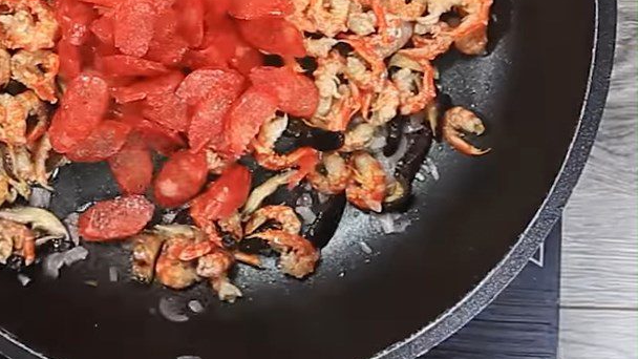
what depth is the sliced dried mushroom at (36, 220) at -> 573 mm.
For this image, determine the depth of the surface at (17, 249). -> 572 mm.
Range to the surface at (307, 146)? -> 582 mm.
